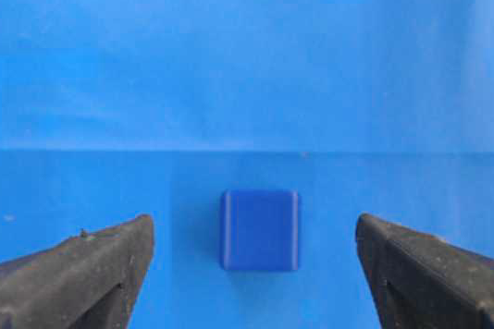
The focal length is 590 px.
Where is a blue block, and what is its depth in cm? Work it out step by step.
Location: (259, 230)
Endpoints: (259, 189), (259, 271)
Size in the image = 271 − 189 = 82 px
Physical size ≈ 4.1 cm
Depth = focal length × physical size ÷ size in the image = 590 × 4.1 ÷ 82 = 29.5 cm
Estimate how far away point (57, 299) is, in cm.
10.7
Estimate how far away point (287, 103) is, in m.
0.341
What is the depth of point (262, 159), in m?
0.340
